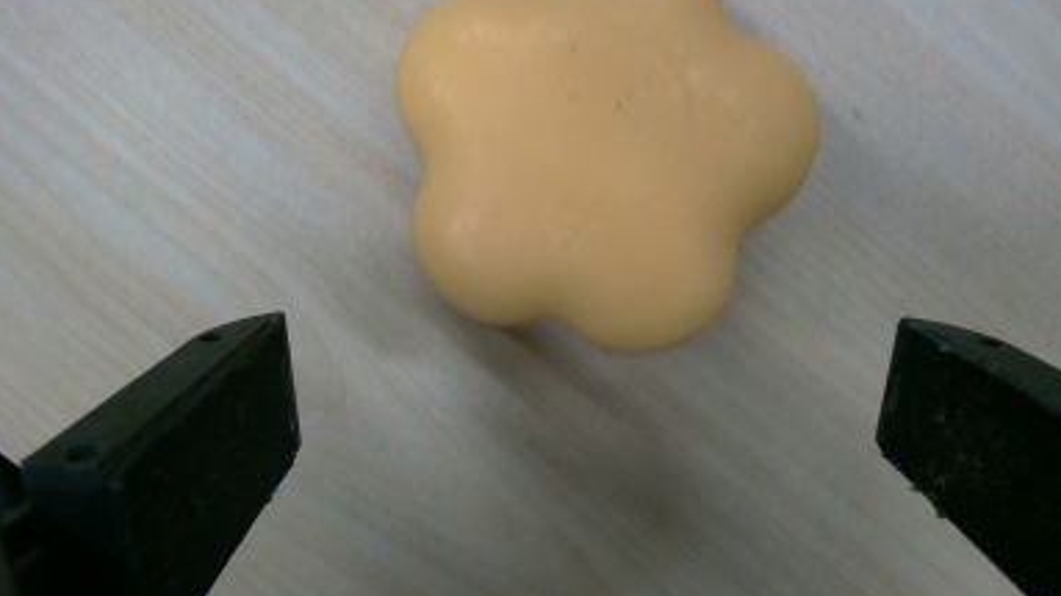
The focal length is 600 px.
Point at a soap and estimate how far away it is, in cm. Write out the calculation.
Location: (610, 153)
Edge pixels: (422, 158), (813, 158)
Size in the image = 813 − 422 = 391 px
Physical size ≈ 6.1 cm
Distance = focal length × physical size / size in the image = 600 × 6.1 / 391 = 9.4 cm
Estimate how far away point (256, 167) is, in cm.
12.7
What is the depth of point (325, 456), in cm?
13.6
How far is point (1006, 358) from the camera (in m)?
0.073
